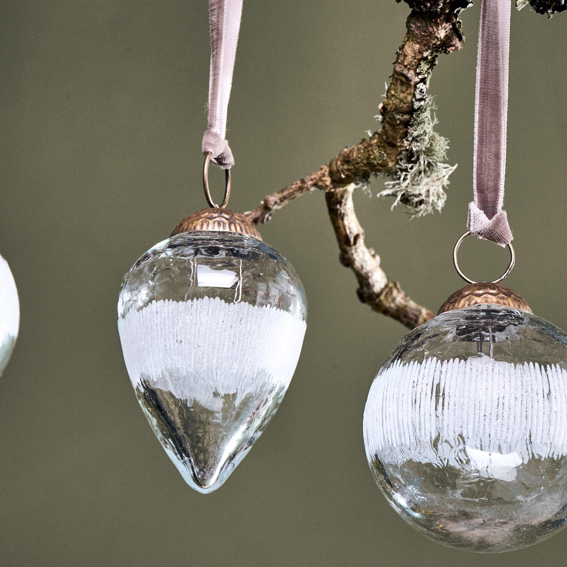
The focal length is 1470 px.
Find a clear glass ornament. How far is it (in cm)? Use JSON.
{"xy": [210, 344], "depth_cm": 42.0}
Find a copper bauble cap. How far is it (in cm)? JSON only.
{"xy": [485, 297], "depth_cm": 43.8}
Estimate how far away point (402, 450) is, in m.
0.40
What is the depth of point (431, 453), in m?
0.40
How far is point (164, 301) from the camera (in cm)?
42.3
